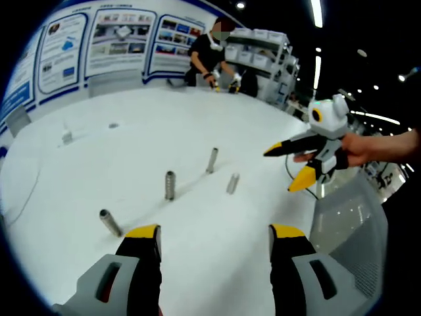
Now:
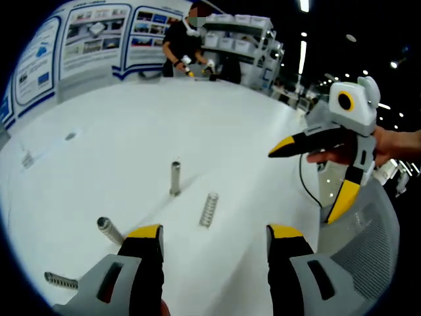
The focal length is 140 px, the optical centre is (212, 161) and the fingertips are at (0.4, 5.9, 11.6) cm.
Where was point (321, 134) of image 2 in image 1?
[303, 140]
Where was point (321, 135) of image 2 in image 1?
[303, 141]
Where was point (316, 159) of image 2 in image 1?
[301, 159]
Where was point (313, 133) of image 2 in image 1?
[296, 139]
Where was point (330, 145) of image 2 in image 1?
[311, 148]
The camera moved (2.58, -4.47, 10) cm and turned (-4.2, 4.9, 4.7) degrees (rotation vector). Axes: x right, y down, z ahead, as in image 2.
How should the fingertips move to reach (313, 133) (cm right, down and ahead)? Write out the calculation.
In image 1: (296, 139)
Lens distortion: too large to triangulate
Estimated depth ≈ 16.7 cm
Right of the camera ≈ 15.1 cm
Down from the camera ≈ -4.2 cm
From the fingertips = (right, down, depth) − fingertips = (15.1, -4.2, 16.7) − (0.4, 5.9, 11.6) = (14.7, -10.1, 5.1) cm
Is that point where the fingertips would close? no
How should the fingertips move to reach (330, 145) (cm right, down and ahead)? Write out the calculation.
In image 1: (311, 148)
Lens distortion: too large to triangulate
Estimated depth ≈ 15.7 cm
Right of the camera ≈ 18.1 cm
Down from the camera ≈ -2.5 cm
From the fingertips = (right, down, depth) − fingertips = (18.1, -2.5, 15.7) − (0.4, 5.9, 11.6) = (17.7, -8.4, 4.1) cm
Is that point where the fingertips would close? no
